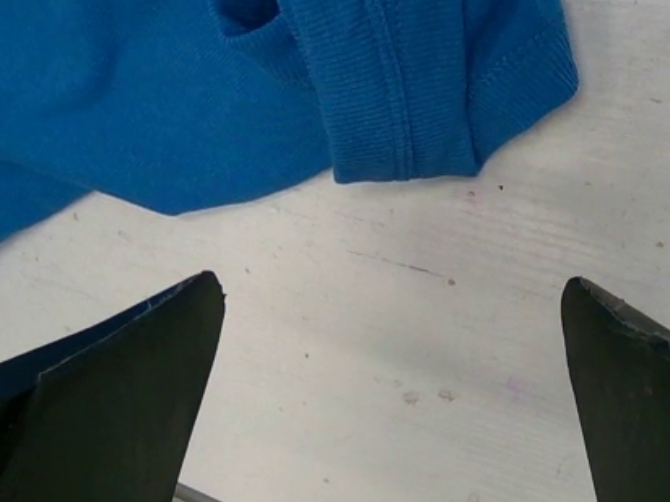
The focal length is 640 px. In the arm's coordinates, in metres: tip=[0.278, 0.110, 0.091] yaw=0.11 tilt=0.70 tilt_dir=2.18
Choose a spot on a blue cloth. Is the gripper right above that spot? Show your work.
Blue cloth: pixel (176, 17)
Spot straight below the gripper: (485, 210)
Offset right in the image ~ -0.117 m
Offset up in the image ~ 0.064 m
Image right, in the arm's axes = (cos(yaw), sin(yaw)) = (cos(0.11), sin(0.11)) = (0.994, 0.110)
Image up, in the arm's axes = (-sin(yaw), cos(yaw)) = (-0.110, 0.994)
Move = offset right * image right + offset up * image up = -0.117 * (0.994, 0.110) + 0.064 * (-0.110, 0.994) = (-0.123, 0.051) m
New position = tip + move = (0.278, 0.110) + (-0.123, 0.051) = (0.155, 0.161) m
Length of the move = sqrt((-0.123)**2 + 0.051**2) = 0.133 m
Lined up (within 0.02 m)? 0.133 >= 0.02, so no
